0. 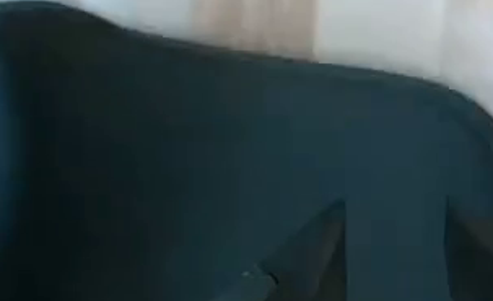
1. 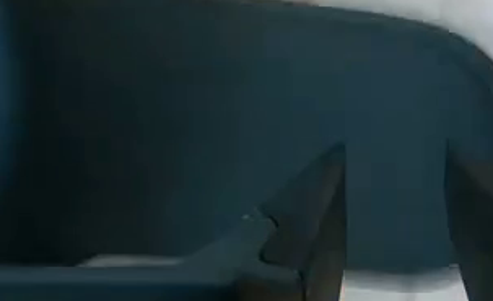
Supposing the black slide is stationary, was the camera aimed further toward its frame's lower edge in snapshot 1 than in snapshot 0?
Yes.
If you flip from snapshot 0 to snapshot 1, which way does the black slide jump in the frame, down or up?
Up.
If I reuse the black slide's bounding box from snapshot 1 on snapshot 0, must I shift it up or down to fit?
Down.
